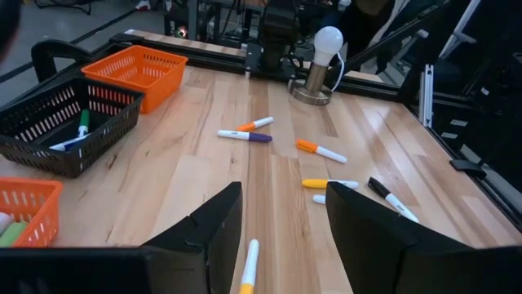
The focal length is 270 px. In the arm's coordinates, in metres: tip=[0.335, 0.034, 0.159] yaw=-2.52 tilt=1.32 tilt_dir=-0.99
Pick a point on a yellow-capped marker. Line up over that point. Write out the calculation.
Yellow-capped marker: at (311, 183)
Spot straight below the gripper: below the image
Offset right in the image ≈ 0.078 m
Offset up in the image ≈ 0.197 m
Image right, in the arm's axes = (cos(yaw), sin(yaw)) = (cos(-2.52), sin(-2.52)) = (-0.813, -0.582)
Image up, in the arm's axes = (-sin(yaw), cos(yaw)) = (0.582, -0.813)
Move = offset right · image right + offset up · image up = 0.078 · (-0.813, -0.582) + 0.197 · (0.582, -0.813) = (0.051, -0.206) m
New position = tip + move = (0.335, 0.034) + (0.051, -0.206) = (0.386, -0.172) m
Length of the move = √(0.051² + (-0.206)²) = 0.212 m
Already lined up (within 0.02 m)? 0.212 ≥ 0.02, so no
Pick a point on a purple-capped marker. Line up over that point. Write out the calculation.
Purple-capped marker: at (245, 135)
Spot straight below the gripper: below the image
Offset right in the image ≈ -0.018 m
Offset up in the image ≈ 0.284 m
Image right, in the arm's axes = (cos(yaw), sin(yaw)) = (cos(-2.52), sin(-2.52)) = (-0.813, -0.582)
Image up, in the arm's axes = (-sin(yaw), cos(yaw)) = (0.582, -0.813)
Move = offset right · image right + offset up · image up = -0.018 · (-0.813, -0.582) + 0.284 · (0.582, -0.813) = (0.180, -0.220) m
New position = tip + move = (0.335, 0.034) + (0.180, -0.220) = (0.515, -0.186) m
Length of the move = √(0.180² + (-0.220)²) = 0.284 m
Already lined up (within 0.02 m)? 0.284 ≥ 0.02, so no
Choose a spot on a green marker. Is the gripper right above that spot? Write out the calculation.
Green marker: at (84, 119)
Spot straight below the gripper: below the image
Offset right in the image ≈ -0.252 m
Offset up in the image ≈ 0.257 m
Image right, in the arm's axes = (cos(yaw), sin(yaw)) = (cos(-2.52), sin(-2.52)) = (-0.813, -0.582)
Image up, in the arm's axes = (-sin(yaw), cos(yaw)) = (0.582, -0.813)
Move = offset right · image right + offset up · image up = -0.252 · (-0.813, -0.582) + 0.257 · (0.582, -0.813) = (0.354, -0.062) m
New position = tip + move = (0.335, 0.034) + (0.354, -0.062) = (0.689, -0.028) m
Length of the move = √(0.354² + (-0.062)²) = 0.359 m
Lined up (within 0.02 m)? 0.359 ≥ 0.02, so no
